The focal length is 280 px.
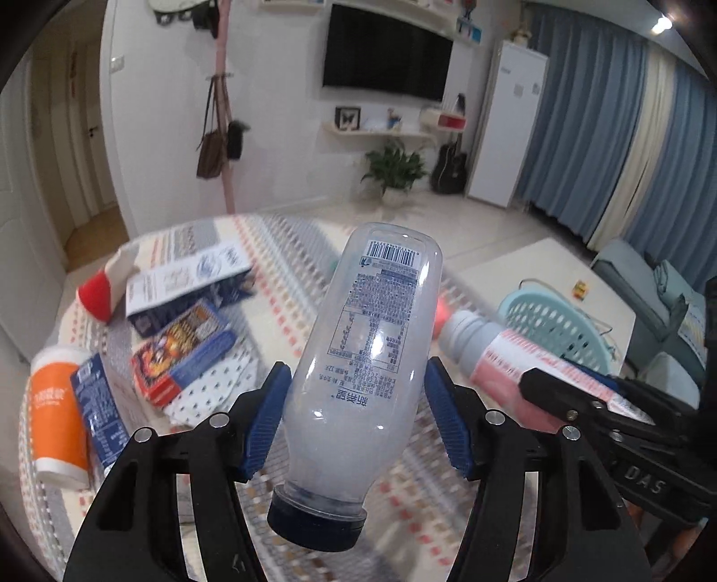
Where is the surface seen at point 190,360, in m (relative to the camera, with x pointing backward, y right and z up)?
(-0.165, -0.119, -0.045)

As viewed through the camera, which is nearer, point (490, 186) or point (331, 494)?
point (331, 494)

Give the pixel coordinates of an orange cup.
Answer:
(58, 412)

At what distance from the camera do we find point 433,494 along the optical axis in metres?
0.150

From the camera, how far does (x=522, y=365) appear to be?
0.135 m

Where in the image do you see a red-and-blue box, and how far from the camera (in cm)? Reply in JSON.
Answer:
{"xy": [179, 358], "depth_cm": 16.5}

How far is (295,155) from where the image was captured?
1.606 m

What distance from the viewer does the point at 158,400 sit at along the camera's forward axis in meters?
0.148

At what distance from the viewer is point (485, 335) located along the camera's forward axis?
0.163 metres

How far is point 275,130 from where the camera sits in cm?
141.6

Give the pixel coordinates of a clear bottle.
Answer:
[359,358]

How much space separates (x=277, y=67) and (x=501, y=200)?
2.251m

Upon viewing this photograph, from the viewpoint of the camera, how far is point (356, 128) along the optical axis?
1.656 metres

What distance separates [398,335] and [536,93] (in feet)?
9.053

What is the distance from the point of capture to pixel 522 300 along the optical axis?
0.455m

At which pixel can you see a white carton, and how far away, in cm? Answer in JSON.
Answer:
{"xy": [188, 278], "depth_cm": 21.7}

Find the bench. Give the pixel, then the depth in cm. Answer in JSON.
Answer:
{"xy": [395, 488], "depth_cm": 15.3}

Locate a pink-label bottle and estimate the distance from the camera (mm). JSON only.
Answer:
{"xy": [493, 354], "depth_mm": 152}

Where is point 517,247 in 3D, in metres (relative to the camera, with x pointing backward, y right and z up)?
(-1.910, 1.258, 0.389)

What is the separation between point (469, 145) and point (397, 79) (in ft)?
3.798

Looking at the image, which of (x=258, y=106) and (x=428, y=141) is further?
(x=428, y=141)

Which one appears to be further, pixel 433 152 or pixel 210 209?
pixel 433 152

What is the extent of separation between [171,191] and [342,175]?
1202 mm
